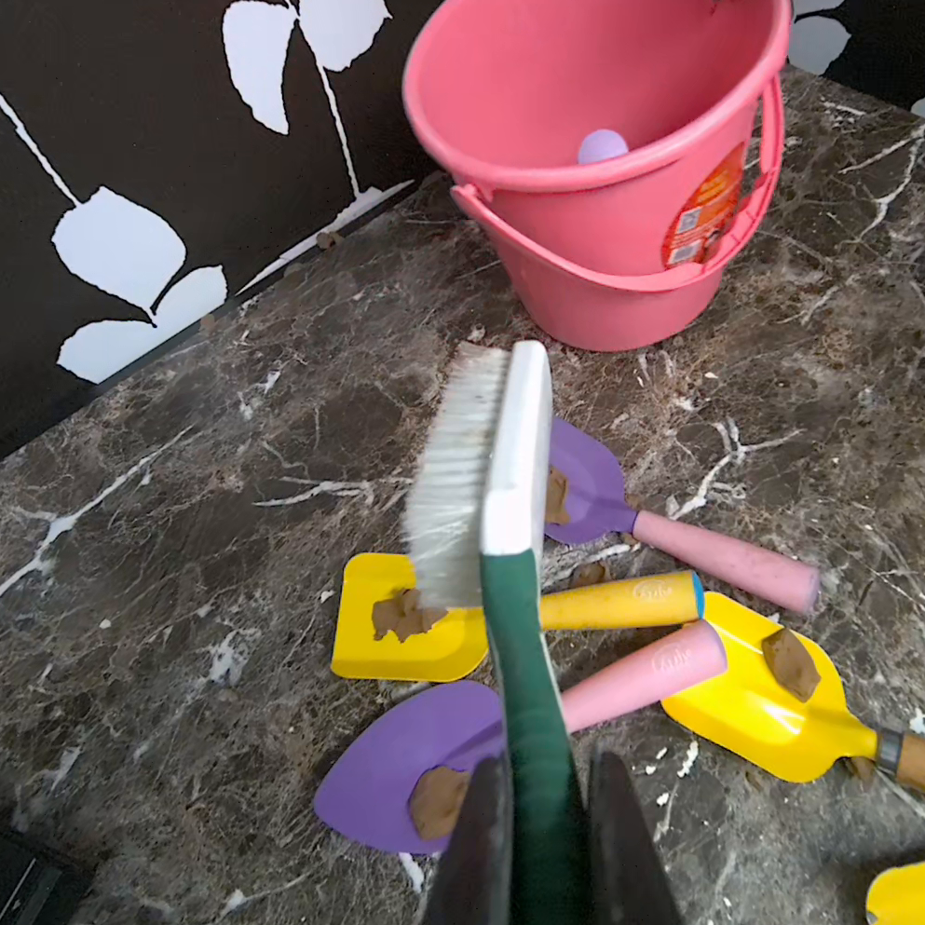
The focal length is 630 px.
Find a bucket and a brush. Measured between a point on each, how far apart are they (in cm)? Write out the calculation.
Bucket: pixel (584, 37), depth: about 42.3 cm
Brush: pixel (485, 538), depth: about 11.9 cm
Gap across the image: about 26.9 cm
Depth gap = 42.3 - 11.9 = 30.4 cm
Straight-line distance = sqrt(gap across the image^2 + depth gap^2) = sqrt(26.9^2 + 30.4^2) = 40.6 cm
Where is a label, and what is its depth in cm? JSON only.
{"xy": [709, 208], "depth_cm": 34.3}
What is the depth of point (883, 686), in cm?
32.8
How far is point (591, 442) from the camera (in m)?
0.402
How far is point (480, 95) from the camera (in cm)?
40.8
